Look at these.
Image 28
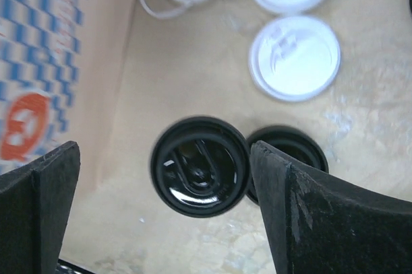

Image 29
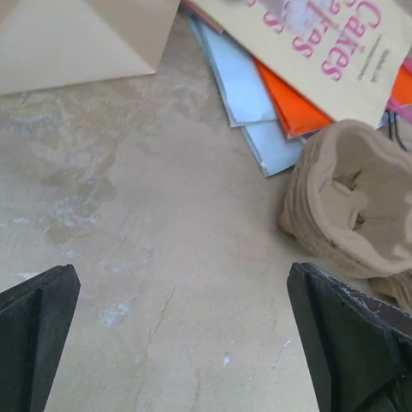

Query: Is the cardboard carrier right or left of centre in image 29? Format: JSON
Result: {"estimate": "right"}
